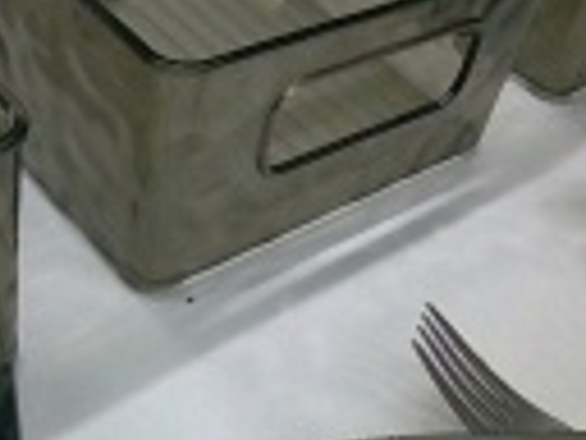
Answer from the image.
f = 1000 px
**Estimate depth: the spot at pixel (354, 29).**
26.2 cm

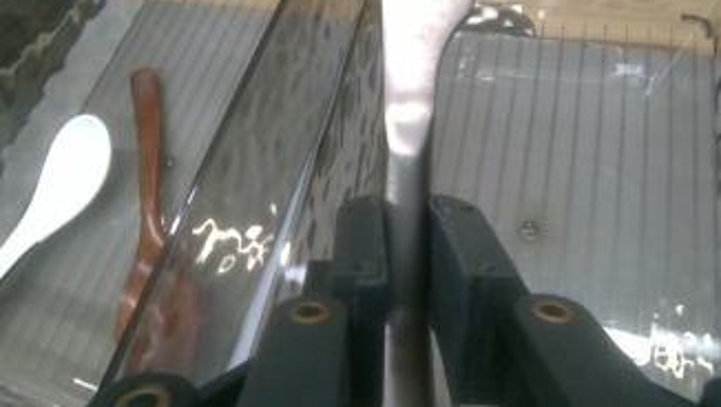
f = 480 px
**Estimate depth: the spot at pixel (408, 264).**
8.9 cm

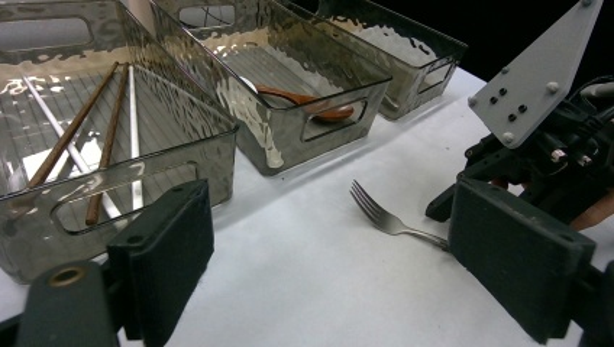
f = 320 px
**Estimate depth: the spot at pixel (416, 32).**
48.7 cm

